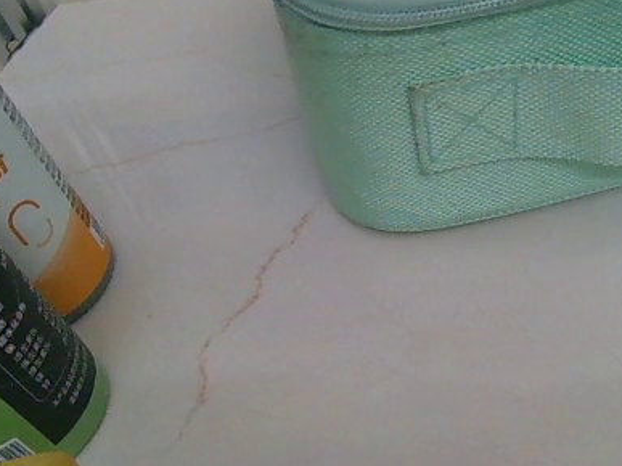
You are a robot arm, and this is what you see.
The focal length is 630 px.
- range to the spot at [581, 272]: 195 millimetres
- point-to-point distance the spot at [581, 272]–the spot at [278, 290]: 102 millimetres
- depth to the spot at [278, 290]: 222 millimetres
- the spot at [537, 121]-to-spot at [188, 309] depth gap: 47 millimetres
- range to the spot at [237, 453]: 182 millimetres
